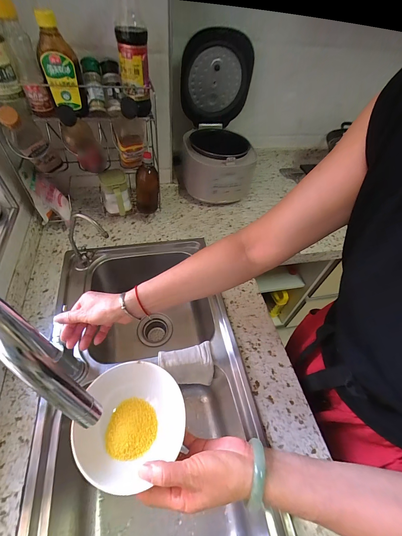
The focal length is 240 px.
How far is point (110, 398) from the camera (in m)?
0.29
